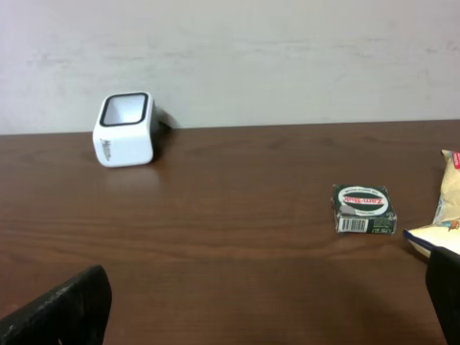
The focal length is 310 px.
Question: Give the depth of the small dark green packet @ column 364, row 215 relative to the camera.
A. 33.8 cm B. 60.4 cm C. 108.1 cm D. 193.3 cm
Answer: A. 33.8 cm

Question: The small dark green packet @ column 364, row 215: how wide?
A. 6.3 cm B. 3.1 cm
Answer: A. 6.3 cm

